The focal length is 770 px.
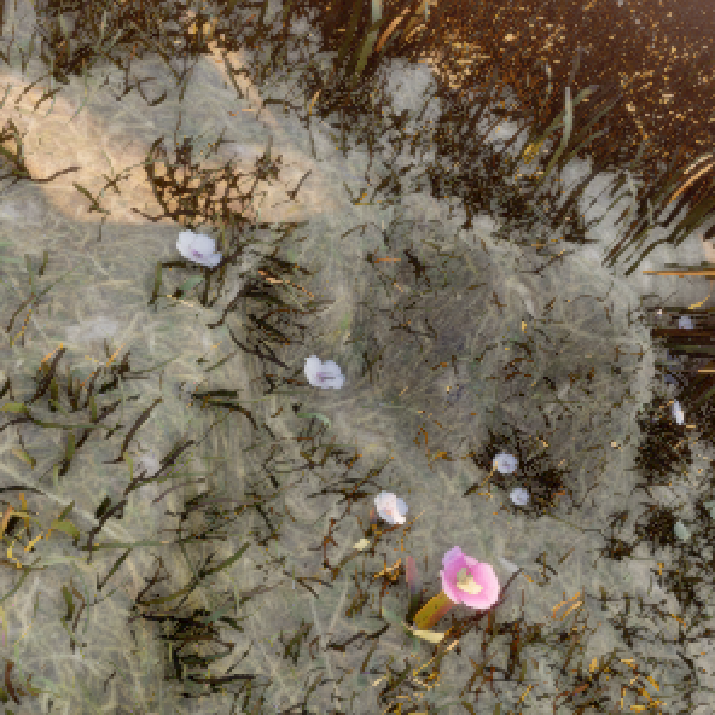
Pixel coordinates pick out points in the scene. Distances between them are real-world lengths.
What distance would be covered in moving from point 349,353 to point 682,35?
577 inches

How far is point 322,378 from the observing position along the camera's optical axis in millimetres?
5423

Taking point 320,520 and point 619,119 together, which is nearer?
point 320,520

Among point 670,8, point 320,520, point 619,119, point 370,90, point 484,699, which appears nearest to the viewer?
point 484,699

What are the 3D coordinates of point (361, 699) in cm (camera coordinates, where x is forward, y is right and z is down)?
(443, 4, 200)

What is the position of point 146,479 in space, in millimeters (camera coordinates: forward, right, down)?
(3517, -926, 554)

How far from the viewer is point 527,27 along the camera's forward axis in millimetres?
10413

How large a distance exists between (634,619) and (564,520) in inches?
38.4

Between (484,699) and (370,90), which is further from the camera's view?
(370,90)

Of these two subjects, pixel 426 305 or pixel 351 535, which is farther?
pixel 426 305

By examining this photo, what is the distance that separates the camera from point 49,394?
12.1 ft

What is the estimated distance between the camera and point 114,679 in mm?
3172

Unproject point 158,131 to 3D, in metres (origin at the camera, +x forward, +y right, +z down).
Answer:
(5.53, -1.34, -1.54)

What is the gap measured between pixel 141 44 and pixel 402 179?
2.24 meters

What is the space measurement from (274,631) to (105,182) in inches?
114

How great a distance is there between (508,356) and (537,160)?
3.12 m

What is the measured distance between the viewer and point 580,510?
6.28 meters

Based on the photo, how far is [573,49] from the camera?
10929 millimetres

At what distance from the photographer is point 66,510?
304 cm

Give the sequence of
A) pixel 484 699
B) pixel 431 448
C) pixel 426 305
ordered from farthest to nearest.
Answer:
pixel 426 305
pixel 431 448
pixel 484 699

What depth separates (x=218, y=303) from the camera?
15.1 feet

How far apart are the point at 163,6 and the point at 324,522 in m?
4.62

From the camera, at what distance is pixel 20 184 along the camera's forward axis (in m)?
4.56
